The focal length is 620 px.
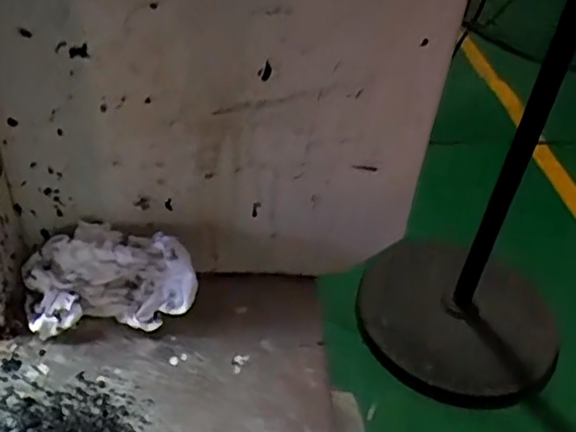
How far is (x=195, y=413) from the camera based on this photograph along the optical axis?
27.5cm

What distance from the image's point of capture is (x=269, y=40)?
24.9 cm

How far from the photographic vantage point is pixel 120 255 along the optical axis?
0.285 m

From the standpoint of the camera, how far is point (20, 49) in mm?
246

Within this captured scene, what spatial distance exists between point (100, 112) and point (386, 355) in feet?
3.423

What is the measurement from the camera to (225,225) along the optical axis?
316 mm

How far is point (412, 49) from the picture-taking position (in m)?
0.260

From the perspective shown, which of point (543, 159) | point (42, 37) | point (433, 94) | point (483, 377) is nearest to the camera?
point (42, 37)

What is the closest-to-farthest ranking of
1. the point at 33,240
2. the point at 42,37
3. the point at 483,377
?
the point at 42,37 < the point at 33,240 < the point at 483,377

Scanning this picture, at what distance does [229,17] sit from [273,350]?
157 millimetres

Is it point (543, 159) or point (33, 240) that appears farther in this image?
point (543, 159)

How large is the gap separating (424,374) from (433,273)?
199mm

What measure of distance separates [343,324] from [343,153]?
1012 mm

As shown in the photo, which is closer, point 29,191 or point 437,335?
point 29,191

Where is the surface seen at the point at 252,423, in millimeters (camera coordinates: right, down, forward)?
(-16, 92, 272)

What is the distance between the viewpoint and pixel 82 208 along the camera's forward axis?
301mm

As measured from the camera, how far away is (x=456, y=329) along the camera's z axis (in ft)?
4.133

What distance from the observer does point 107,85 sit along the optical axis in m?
0.258

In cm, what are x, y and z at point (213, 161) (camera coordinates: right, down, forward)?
(-3.5, -2.5, 28.8)

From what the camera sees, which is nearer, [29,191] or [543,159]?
[29,191]

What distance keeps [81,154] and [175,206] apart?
5.2 cm

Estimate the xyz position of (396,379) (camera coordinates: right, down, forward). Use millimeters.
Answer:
(206, 312, 1173)

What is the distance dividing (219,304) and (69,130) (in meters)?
0.117
